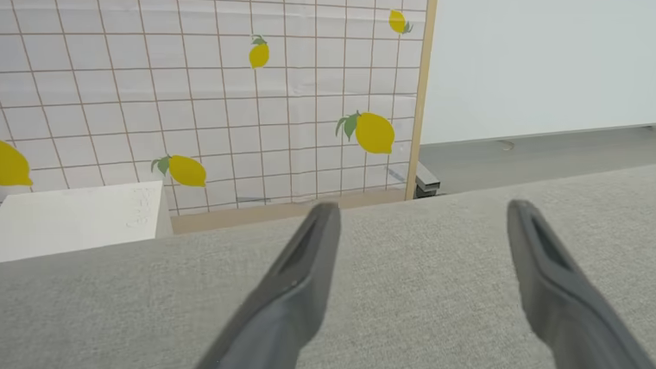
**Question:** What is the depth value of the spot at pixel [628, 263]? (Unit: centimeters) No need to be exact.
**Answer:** around 24 centimeters

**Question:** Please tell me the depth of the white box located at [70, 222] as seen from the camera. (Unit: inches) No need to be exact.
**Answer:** around 27 inches

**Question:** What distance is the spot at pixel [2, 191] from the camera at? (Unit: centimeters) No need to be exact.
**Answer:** around 73 centimeters

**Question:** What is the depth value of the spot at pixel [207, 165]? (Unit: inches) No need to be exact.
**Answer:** around 31 inches

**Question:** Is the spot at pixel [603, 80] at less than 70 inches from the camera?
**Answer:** yes

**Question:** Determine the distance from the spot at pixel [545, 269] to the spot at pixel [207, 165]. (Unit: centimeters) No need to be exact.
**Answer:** around 75 centimeters

